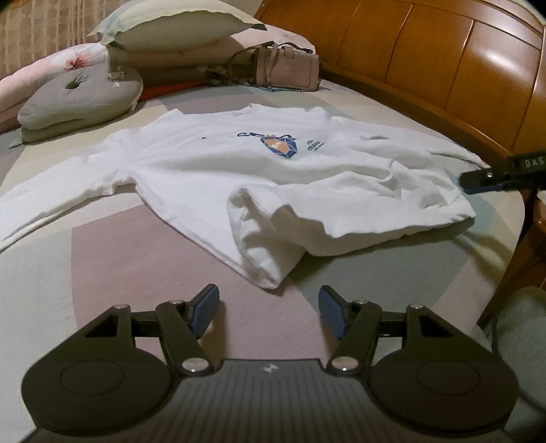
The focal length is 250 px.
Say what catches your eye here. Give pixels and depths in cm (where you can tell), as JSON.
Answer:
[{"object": "wooden headboard", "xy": [443, 61], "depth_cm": 53.3}, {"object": "grey cushion", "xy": [78, 99], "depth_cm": 35.4}, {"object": "pink handbag", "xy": [286, 68], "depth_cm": 66.4}, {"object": "white long-sleeved shirt", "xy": [259, 177]}]

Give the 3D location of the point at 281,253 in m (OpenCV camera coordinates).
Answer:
(0.008, 0.017, 0.179)

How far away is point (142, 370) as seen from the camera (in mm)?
53

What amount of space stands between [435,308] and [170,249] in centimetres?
23.5

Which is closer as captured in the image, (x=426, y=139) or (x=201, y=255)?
(x=201, y=255)

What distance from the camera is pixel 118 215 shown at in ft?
0.732

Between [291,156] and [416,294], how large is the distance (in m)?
0.184

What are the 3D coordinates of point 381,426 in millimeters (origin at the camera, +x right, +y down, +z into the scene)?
(23, 41, 37)

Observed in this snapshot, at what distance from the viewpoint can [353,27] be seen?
76.5 cm

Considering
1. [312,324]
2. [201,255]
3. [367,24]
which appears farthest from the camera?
[367,24]

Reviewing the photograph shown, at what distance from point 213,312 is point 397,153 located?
0.987 feet

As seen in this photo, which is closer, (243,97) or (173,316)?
(173,316)

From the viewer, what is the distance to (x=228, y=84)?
663 millimetres

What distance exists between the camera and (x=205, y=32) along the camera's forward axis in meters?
0.516

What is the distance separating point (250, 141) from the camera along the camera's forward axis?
10.74 inches

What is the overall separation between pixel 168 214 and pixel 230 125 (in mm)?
236

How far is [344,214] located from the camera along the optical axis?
0.214 m

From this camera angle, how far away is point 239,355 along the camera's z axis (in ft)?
0.468
